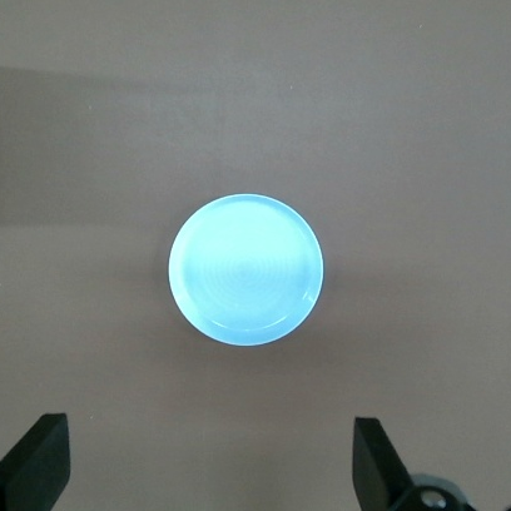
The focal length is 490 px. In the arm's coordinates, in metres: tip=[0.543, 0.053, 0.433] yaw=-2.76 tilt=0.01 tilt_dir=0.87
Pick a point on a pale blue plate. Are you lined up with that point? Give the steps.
Pale blue plate: pixel (247, 259)
Going straight down, the gripper lands at: (239, 258)
Gap right in the image ≈ 0.010 m
Gap up in the image ≈ -0.002 m
Image right, in the arm's axes = (cos(yaw), sin(yaw)) = (cos(-2.76), sin(-2.76)) = (-0.928, -0.372)
Image up, in the arm's axes = (-sin(yaw), cos(yaw)) = (0.372, -0.928)
Move = gap right · image right + gap up · image up = 0.010 · (-0.928, -0.372) + (-0.002) · (0.372, -0.928) = (-0.010, -0.002) m
New position = tip + move = (0.543, 0.053) + (-0.010, -0.002) = (0.533, 0.051) m
Distance to move = √((-0.010)² + (-0.002)²) = 0.010 m
Lined up (within 0.02 m)? 0.010 < 0.02, so yes
